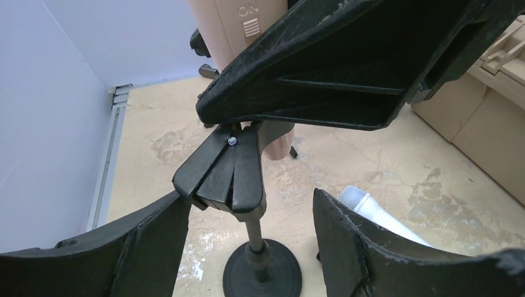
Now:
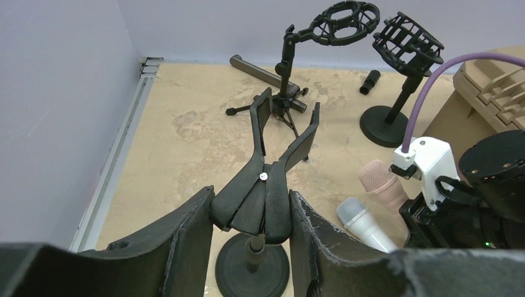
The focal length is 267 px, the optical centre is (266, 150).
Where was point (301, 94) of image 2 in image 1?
hidden
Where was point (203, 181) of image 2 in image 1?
hidden
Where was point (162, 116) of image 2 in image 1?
[140, 143]
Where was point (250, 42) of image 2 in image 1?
hidden
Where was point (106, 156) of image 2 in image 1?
[92, 197]
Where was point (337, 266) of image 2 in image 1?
on the gripper
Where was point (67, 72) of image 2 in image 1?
[26, 120]
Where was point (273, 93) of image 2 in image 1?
hidden
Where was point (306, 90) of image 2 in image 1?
hidden
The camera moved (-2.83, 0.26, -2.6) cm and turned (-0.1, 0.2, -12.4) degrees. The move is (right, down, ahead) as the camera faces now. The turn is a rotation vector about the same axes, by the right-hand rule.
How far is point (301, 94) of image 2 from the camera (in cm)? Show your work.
Same point in image 1: hidden, so can't triangulate
Depth by eye ~ 62.0 cm
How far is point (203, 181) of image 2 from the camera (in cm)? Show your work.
Same point in image 1: hidden, so can't triangulate
Depth by eye ~ 47.7 cm
